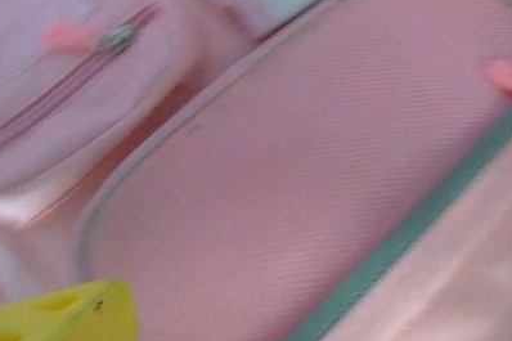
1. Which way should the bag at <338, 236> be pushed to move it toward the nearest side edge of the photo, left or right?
right
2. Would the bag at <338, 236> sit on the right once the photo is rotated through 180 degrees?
no
